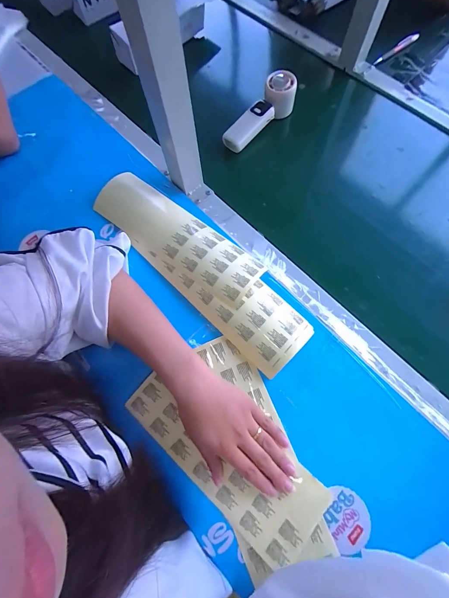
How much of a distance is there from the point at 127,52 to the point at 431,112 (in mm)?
632

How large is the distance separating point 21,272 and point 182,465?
0.943 feet

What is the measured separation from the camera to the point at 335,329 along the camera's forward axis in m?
0.384

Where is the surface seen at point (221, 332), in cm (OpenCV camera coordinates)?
(-0.4, 4.5, 37.6)

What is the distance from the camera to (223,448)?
12.31 inches

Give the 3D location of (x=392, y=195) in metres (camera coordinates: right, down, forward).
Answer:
(0.286, -0.177, 0.459)

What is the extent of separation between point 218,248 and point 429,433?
1.180 feet

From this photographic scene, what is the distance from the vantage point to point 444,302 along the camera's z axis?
0.413 m

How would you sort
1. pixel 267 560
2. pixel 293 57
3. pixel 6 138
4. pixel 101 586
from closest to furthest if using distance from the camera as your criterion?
pixel 101 586 < pixel 267 560 < pixel 6 138 < pixel 293 57

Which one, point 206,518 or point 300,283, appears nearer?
point 206,518

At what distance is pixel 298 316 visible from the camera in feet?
1.247

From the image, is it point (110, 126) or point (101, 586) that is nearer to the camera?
point (101, 586)

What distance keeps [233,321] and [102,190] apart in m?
0.311

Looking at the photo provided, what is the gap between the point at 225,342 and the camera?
0.378 meters

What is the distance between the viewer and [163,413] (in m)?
0.353

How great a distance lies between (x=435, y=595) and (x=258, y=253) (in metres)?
0.373

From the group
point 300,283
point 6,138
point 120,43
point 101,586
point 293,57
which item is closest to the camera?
point 101,586

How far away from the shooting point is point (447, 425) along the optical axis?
13.57 inches

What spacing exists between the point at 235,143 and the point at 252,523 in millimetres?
567

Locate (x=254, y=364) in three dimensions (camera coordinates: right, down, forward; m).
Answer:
(0.040, 0.087, 0.364)

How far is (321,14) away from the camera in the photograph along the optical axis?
63.3cm

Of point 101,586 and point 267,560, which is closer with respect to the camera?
point 101,586

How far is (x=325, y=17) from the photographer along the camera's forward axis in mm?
641
